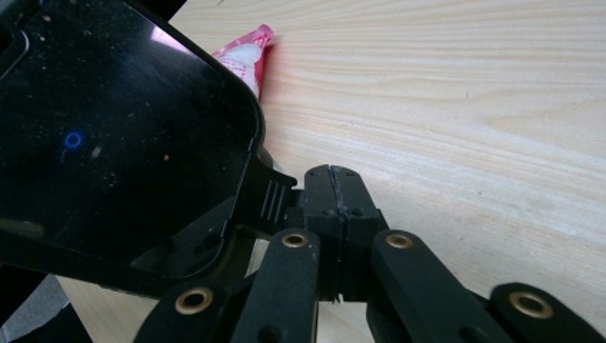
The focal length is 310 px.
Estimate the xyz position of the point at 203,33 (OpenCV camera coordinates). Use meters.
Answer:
(-0.134, -0.186, 0.419)

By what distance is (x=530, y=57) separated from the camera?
188 millimetres

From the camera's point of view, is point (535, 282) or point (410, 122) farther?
point (410, 122)

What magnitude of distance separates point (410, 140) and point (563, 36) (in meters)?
0.108

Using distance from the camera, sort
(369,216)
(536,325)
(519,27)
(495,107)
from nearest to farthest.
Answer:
(536,325) → (369,216) → (495,107) → (519,27)

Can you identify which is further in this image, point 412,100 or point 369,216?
point 412,100

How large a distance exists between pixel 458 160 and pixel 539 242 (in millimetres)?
55

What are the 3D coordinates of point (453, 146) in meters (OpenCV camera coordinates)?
(0.088, -0.014, 0.180)

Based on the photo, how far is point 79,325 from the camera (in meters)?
0.339

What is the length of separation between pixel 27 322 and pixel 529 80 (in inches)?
69.35

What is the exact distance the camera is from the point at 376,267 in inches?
2.70

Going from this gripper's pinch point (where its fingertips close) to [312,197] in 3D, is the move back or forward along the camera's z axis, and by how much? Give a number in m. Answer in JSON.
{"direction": "back", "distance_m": 0.026}

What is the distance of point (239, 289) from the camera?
61 mm

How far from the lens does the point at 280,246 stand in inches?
2.67

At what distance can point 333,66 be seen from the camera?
10.38 inches

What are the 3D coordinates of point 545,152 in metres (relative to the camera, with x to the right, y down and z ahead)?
(0.123, -0.010, 0.157)

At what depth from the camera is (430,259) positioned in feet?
0.210

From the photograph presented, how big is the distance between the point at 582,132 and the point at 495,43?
8.3 cm

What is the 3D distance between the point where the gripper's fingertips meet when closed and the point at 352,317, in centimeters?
8.2

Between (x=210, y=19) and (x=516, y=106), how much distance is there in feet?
1.310

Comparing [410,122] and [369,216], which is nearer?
[369,216]

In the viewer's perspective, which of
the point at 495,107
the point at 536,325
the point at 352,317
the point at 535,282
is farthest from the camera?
the point at 495,107

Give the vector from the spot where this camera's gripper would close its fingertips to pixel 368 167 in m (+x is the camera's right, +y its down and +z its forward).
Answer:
(0.033, -0.009, 0.085)

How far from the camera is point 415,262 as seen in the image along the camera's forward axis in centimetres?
6.3

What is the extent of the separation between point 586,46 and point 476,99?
6.3 centimetres

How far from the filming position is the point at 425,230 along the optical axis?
16.3 centimetres

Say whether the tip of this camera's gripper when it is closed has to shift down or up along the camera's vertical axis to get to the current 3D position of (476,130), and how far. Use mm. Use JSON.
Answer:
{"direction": "up", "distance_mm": 30}
